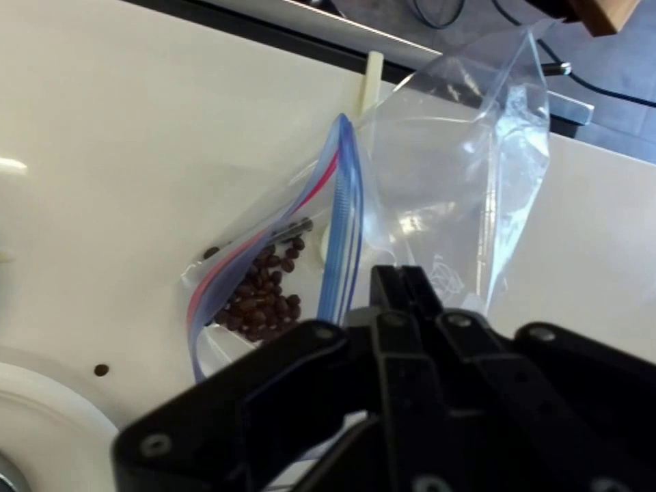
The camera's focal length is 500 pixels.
Find the depth of pixel (x=335, y=48). Give it in cm.
33.1 centimeters
Who is nearer to the camera, the plastic bag at (x=430, y=185) or pixel (x=153, y=167)?
Pixel (x=153, y=167)
how far away is the loose bean at (x=102, y=370) from the camera in this shot
Give it in cm.
29.5 centimeters
What is the depth value of pixel (x=116, y=202) (cm)?
27.9 centimeters
Where along the depth axis is pixel (x=467, y=23), counting from the camera (cm)?
129.3 centimeters
How far away does pixel (x=250, y=212) sit from the point where this was shot (cm)?
31.3 centimeters
Please estimate how far the plastic bag at (x=430, y=185) lies from pixel (x=402, y=215). Give it in cm.
2.8 centimeters
